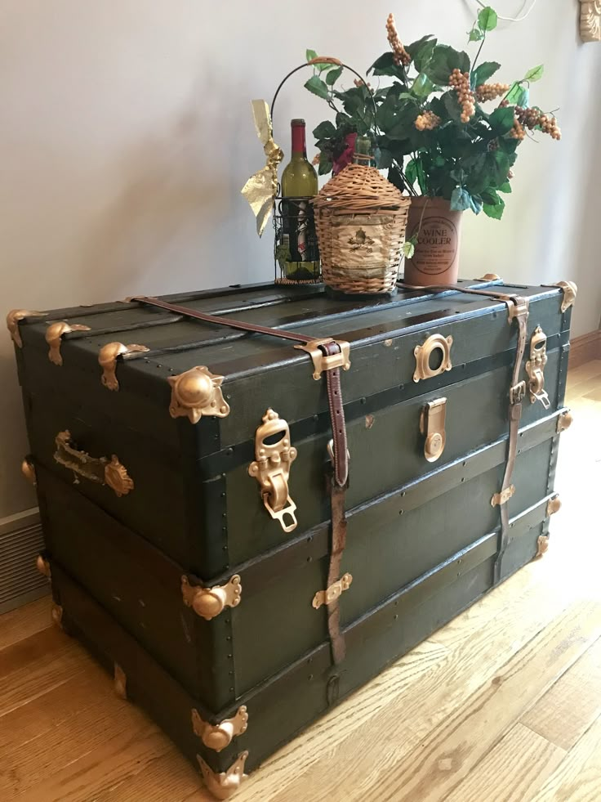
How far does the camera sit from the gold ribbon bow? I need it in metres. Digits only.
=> 1.78
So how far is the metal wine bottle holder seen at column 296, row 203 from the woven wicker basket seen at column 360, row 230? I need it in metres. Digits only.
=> 0.19
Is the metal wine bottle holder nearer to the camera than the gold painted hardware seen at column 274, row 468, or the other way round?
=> gold painted hardware
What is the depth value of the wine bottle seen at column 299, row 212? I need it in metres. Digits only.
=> 1.77
